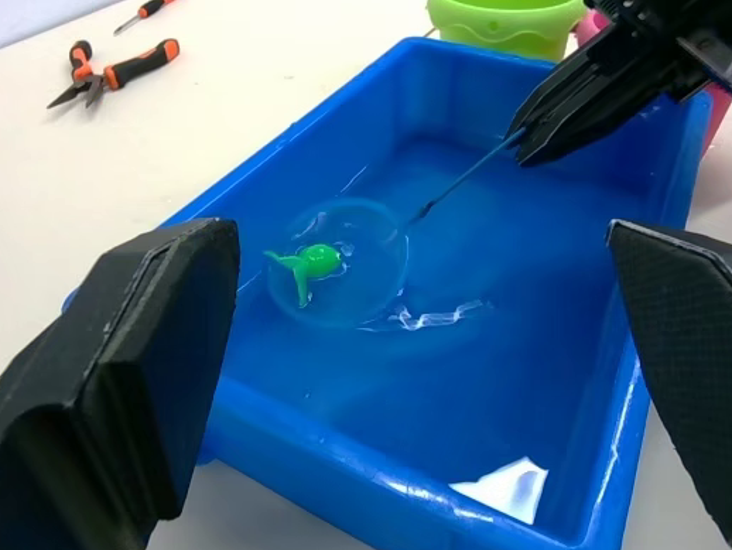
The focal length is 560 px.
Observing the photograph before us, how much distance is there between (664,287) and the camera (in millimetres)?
80

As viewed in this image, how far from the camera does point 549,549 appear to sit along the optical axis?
0.436 ft

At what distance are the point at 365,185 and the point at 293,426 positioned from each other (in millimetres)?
201

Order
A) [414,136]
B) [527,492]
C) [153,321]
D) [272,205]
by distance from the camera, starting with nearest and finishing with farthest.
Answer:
[153,321], [527,492], [272,205], [414,136]

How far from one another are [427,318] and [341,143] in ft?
0.369

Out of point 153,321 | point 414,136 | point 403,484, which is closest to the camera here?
point 153,321

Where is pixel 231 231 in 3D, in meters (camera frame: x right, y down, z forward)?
(-0.023, -0.007, 0.095)

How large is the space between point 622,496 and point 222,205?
185 mm

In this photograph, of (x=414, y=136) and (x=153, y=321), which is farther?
(x=414, y=136)

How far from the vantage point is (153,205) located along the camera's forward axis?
13.96 inches

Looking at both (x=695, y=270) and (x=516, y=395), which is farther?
(x=516, y=395)

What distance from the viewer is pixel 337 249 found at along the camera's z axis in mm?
284

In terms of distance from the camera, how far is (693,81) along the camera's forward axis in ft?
0.730

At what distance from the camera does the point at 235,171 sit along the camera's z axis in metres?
0.249

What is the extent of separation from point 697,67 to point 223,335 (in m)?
0.225

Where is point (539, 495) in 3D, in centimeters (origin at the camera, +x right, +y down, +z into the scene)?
(6.2, 8.0, 19.8)

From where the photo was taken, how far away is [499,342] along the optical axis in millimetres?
247

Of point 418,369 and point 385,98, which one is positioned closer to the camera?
point 418,369

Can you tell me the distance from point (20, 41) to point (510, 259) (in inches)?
24.41

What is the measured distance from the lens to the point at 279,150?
0.855 ft

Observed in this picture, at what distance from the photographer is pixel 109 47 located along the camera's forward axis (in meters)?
0.574

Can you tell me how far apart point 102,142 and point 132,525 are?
0.434 metres

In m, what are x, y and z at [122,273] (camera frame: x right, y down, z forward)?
(-0.030, 0.000, 0.069)
